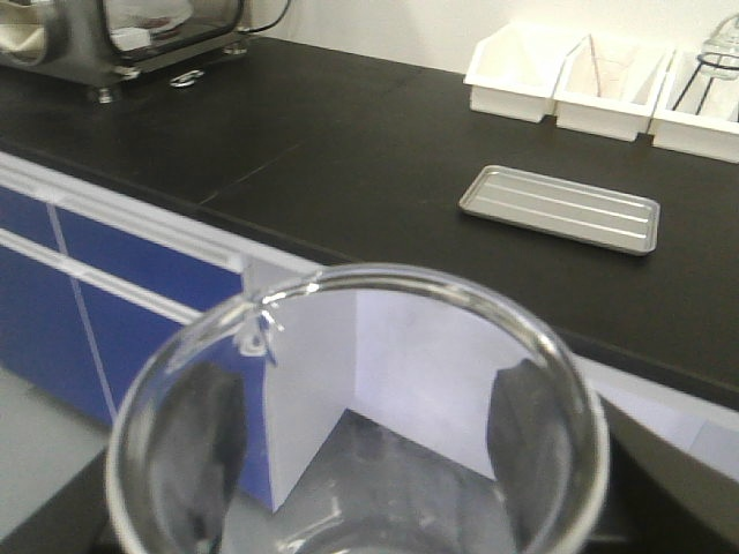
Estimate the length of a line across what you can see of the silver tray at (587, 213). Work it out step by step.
Physical size ≈ 23.7 cm
Opposite edges: (470, 187), (656, 229)
Size in the image = √((656 − 470)² + (229 − 187)²) = 191 px
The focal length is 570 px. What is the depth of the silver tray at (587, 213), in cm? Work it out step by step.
Distance = focal length × physical size / size in the image = 570 × 23.7 / 191 = 70.7 cm
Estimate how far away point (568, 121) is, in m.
0.998
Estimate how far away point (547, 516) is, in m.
0.088
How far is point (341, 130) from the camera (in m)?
0.965
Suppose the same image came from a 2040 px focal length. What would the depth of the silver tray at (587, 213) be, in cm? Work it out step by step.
Distance = focal length × physical size / size in the image = 2040 × 23.7 / 191 = 253.1 cm
